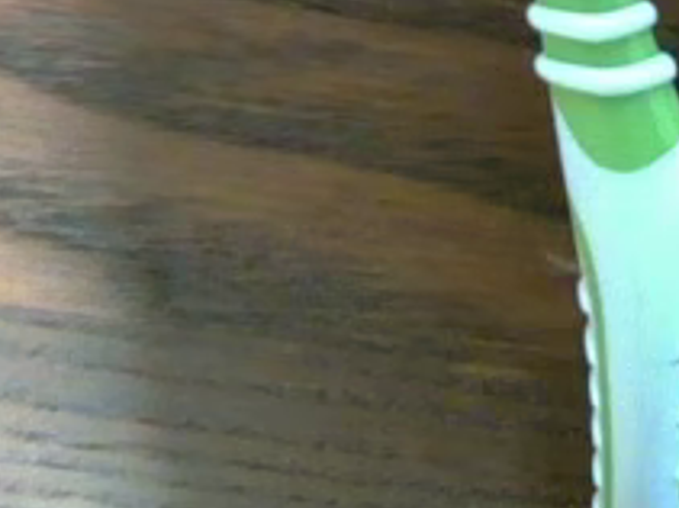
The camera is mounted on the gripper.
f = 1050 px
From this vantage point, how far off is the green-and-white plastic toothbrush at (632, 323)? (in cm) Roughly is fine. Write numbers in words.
Eight centimetres

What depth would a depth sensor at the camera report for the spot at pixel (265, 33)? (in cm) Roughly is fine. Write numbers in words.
Eight centimetres

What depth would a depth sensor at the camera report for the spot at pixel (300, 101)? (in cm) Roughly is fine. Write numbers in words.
Eight centimetres

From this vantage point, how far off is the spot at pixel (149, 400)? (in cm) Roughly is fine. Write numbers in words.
Ten centimetres

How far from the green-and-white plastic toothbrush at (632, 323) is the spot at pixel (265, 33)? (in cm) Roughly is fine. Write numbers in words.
Four centimetres

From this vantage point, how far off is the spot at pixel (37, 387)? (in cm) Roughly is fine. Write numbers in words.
Ten centimetres

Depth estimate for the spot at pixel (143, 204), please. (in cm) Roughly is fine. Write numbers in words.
Nine centimetres

